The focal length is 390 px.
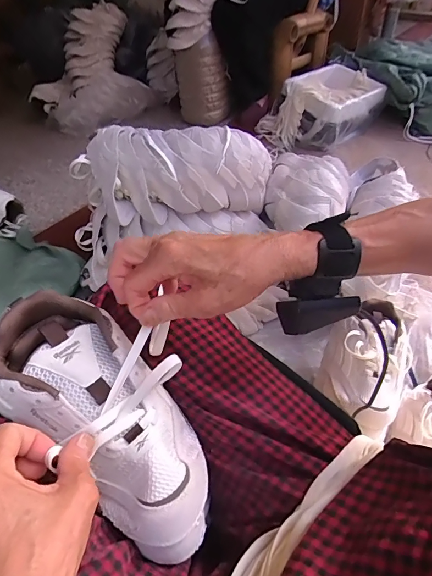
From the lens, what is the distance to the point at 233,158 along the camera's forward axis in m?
0.744

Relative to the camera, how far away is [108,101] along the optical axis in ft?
4.765

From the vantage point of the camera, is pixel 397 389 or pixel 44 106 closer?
pixel 397 389

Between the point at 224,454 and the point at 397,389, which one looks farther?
the point at 397,389

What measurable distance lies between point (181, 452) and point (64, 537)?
12.8 cm

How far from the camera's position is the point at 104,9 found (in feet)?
4.726

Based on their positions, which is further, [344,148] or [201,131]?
[344,148]

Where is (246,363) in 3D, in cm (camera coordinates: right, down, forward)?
(3.0, 7.4, 38.1)

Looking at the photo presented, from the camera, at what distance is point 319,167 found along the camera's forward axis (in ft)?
2.777

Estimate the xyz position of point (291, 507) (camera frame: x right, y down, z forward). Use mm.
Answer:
(63, 183, 324)

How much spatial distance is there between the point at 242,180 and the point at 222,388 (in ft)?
1.614

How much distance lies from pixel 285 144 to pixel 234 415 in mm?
1284

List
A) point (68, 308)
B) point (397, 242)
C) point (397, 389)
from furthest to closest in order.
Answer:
point (397, 389) > point (68, 308) > point (397, 242)

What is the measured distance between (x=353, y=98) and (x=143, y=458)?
1488 mm

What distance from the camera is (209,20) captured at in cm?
127.4

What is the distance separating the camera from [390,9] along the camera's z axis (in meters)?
1.804

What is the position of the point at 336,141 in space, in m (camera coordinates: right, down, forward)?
(0.445, -0.543, 1.439)

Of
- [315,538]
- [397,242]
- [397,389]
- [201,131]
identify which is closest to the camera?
[315,538]

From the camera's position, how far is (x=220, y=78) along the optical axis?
1.415 metres

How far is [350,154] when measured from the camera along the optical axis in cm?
148.4

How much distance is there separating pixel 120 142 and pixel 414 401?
0.716 m

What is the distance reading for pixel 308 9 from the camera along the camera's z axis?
148.5cm

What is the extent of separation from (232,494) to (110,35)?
1682mm
